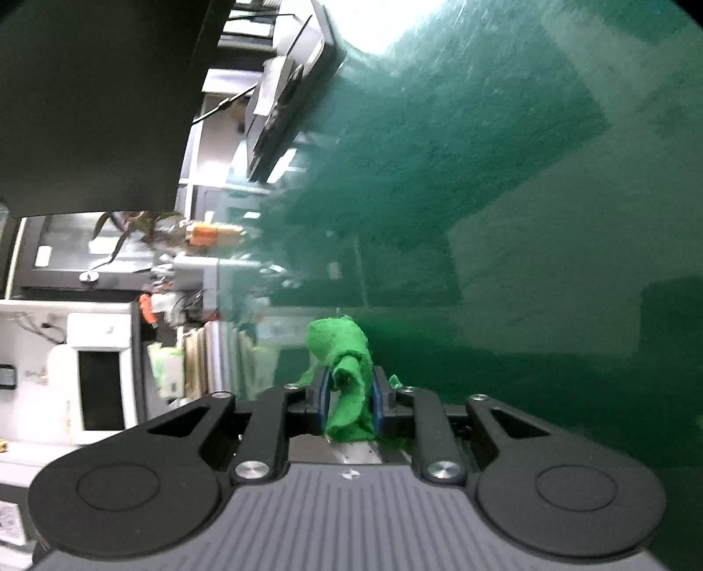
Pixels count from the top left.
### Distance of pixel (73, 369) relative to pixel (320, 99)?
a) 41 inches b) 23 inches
a) 41 inches

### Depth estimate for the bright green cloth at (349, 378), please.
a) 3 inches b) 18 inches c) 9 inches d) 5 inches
d) 5 inches

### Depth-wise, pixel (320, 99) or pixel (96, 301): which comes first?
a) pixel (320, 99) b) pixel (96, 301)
a) pixel (320, 99)

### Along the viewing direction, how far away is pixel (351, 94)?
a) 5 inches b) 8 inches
b) 8 inches

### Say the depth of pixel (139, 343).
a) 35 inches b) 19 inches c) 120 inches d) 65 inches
a) 35 inches

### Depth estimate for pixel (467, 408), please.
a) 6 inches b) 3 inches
b) 3 inches

